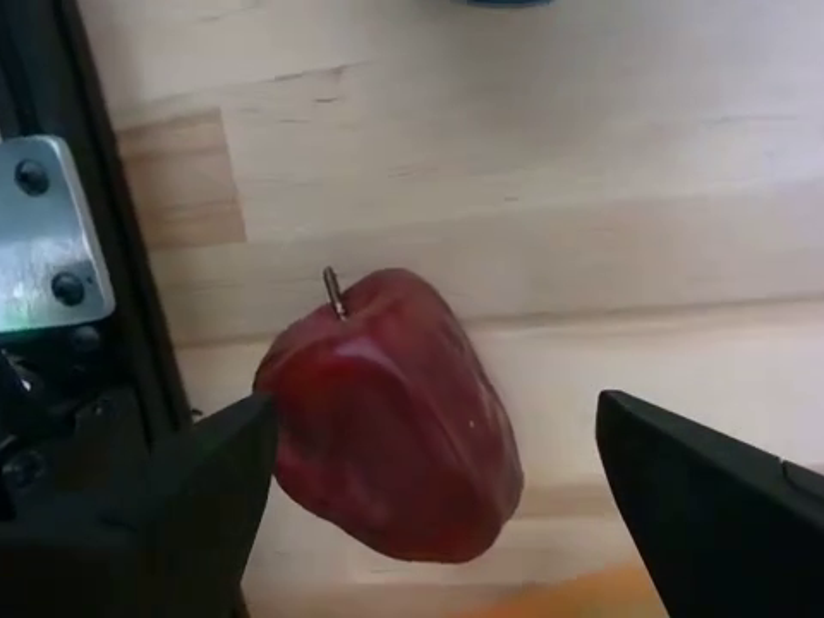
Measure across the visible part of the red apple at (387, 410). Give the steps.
True size ≈ 7.9 cm
Edges: (282, 333), (518, 507)
Size in pixels = √((518 − 282)² + (507 − 333)²) = 293 px
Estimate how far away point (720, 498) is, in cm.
7.3
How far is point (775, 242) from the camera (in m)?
0.151
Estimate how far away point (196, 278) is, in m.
0.179
